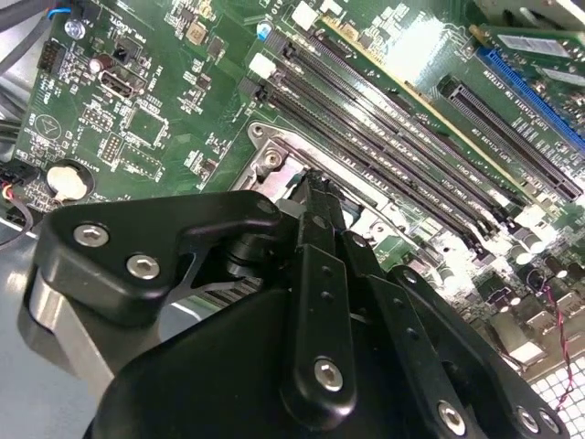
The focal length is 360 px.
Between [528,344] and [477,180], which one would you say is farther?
[528,344]

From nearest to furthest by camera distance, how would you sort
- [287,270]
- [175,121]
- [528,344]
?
[287,270], [175,121], [528,344]

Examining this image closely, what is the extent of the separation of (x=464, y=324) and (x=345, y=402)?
6.0 centimetres

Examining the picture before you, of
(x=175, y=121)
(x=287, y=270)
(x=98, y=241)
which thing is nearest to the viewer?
(x=98, y=241)

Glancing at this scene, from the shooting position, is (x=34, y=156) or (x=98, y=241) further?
(x=34, y=156)

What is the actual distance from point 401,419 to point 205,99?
5.86 inches

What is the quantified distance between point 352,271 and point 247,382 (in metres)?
0.053

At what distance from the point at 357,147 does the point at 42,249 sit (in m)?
0.140

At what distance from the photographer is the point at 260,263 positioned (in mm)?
110

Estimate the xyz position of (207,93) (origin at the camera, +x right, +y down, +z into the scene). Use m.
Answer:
(-0.038, -0.057, 0.165)

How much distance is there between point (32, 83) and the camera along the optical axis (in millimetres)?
178

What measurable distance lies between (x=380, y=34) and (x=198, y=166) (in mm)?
104

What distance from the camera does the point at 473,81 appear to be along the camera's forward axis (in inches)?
6.30

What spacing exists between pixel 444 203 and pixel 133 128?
0.527ft

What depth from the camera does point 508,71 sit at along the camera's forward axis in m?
0.148

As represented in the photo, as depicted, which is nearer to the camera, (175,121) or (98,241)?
(98,241)

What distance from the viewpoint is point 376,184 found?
18.6cm

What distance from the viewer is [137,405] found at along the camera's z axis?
0.051 metres

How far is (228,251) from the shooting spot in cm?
10.6

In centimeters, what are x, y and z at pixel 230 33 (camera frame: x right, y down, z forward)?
(-2.5, -7.8, 15.2)

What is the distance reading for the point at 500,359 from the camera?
0.092 m

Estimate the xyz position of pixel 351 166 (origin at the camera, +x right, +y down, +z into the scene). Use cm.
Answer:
(3.0, -2.5, 18.1)

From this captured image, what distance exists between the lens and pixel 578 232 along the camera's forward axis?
200 millimetres
